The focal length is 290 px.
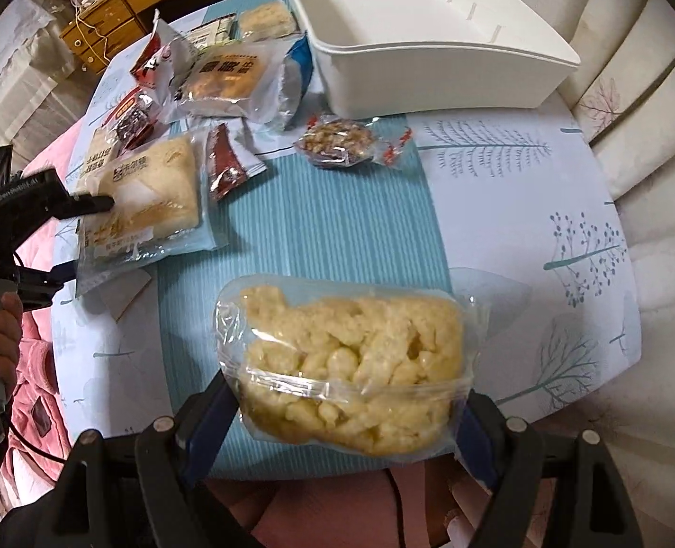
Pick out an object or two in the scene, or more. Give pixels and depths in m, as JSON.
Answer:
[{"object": "table", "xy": [528, 184], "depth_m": 0.204}, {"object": "white bin", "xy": [433, 70], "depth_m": 0.162}]

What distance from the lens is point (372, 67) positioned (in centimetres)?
15.5

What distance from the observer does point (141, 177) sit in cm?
18.5

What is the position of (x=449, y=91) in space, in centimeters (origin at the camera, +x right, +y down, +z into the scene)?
(9.0, -15.0, 18.9)

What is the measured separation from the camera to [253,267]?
0.674ft

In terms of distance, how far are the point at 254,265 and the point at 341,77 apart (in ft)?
0.488

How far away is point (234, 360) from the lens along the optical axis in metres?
0.090

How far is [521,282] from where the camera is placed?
191mm

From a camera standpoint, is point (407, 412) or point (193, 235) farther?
point (193, 235)

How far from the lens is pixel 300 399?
8.5cm

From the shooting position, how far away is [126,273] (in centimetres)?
21.3

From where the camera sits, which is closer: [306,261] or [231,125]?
[306,261]

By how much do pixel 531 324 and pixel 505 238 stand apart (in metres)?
0.071

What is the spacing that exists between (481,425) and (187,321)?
0.207 metres

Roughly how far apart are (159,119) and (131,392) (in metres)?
0.264

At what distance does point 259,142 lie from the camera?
22.6 centimetres

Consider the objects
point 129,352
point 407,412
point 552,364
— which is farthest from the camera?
point 129,352

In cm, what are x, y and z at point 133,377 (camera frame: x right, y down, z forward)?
(-18.0, 8.8, 19.5)
